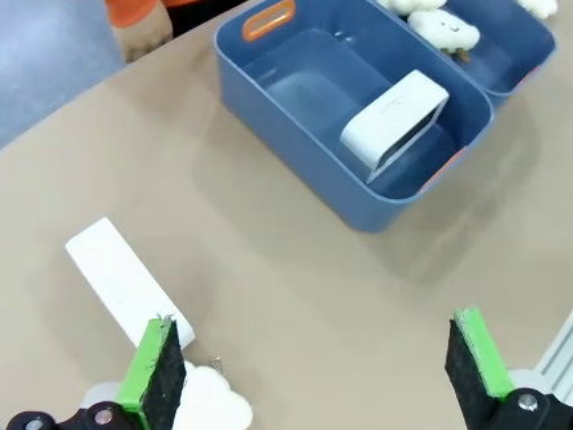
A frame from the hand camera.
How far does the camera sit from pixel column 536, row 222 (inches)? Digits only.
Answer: 21.5
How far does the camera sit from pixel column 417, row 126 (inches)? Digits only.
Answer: 19.8
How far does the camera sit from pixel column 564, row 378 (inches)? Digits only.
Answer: 24.1
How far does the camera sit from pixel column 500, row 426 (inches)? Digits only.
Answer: 3.4
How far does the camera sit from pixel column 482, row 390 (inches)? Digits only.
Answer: 4.1
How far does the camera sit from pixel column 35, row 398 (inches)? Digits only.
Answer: 16.0
